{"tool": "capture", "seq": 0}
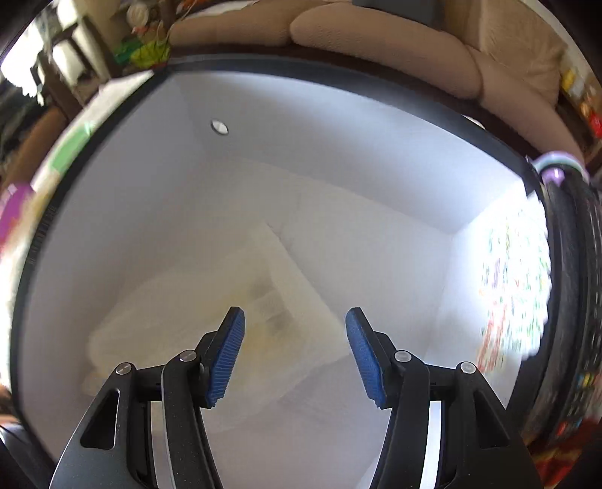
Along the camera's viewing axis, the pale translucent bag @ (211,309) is 17 cm out.
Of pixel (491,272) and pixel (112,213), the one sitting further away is pixel (112,213).
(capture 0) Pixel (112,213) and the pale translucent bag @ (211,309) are 12 cm apart.
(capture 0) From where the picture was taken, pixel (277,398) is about 15 cm away.
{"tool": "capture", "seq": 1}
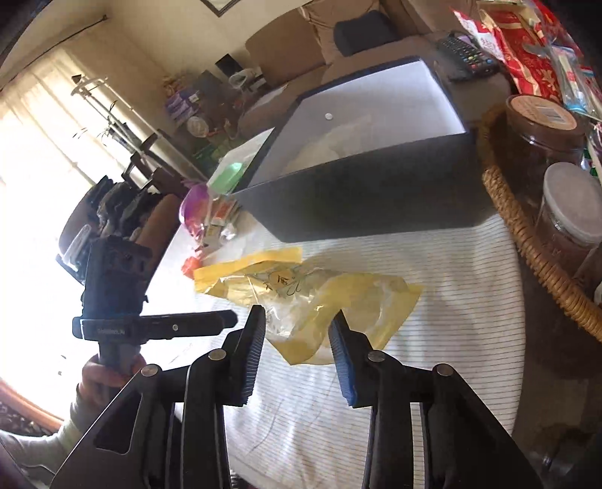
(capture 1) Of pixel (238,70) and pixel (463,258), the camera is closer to pixel (463,258).
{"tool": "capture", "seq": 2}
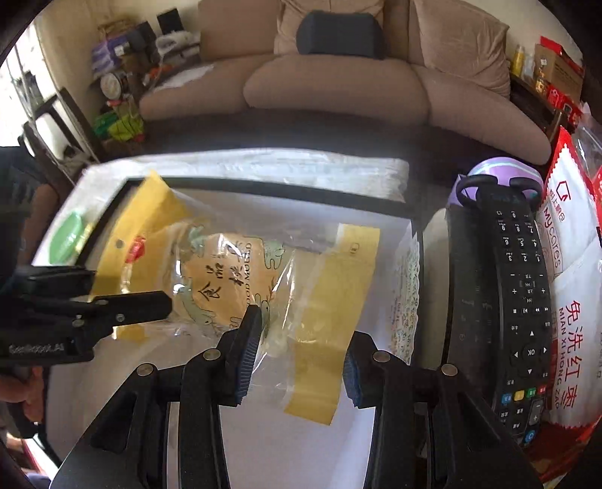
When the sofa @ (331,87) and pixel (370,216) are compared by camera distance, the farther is the sofa @ (331,87).
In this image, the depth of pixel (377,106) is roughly 58 cm.
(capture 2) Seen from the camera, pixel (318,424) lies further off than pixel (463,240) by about 5 cm.
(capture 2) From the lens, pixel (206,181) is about 16 cm away.
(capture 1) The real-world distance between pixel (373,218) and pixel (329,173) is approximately 8 cm.
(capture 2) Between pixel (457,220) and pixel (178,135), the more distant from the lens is pixel (178,135).
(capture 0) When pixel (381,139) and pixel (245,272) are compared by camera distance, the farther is pixel (245,272).
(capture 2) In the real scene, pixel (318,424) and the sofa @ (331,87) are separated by 79 cm, point to point.
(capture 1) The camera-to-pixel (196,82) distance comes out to 154 cm.
